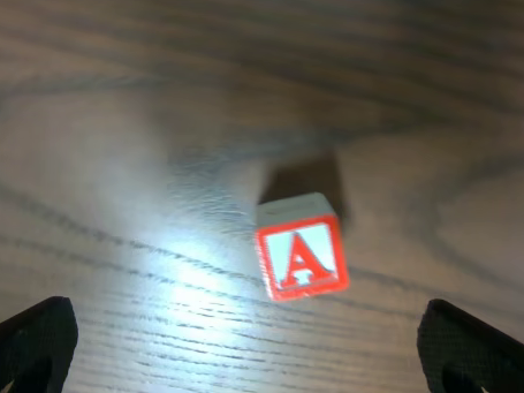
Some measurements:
How far does the block seen at 298,227 sit from the gripper fingertips? Answer in inches. -> 1.8
